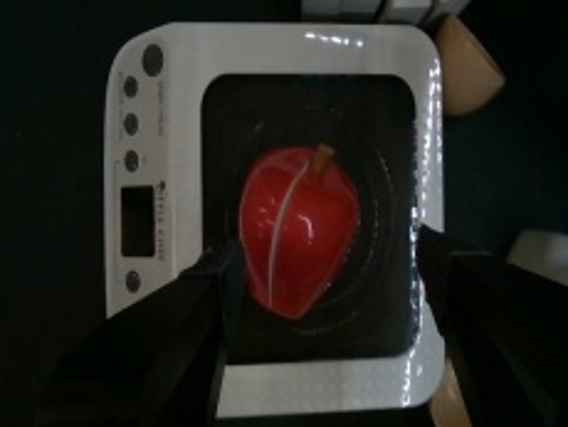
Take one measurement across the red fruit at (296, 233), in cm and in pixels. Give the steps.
Actual span ≈ 5.3 cm
Edge pixels: (240, 233), (356, 233)
Apparent span = 356 - 240 = 116 px
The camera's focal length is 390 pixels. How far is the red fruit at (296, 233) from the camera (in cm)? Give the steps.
Depth = focal length · actual span / apparent span = 390 · 5.3 / 116 = 17.8 cm
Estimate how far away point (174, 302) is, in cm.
9.8
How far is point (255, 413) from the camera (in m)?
0.19
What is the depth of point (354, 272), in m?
0.20
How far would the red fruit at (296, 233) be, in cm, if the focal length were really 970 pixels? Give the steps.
Depth = focal length · actual span / apparent span = 970 · 5.3 / 116 = 44.3 cm
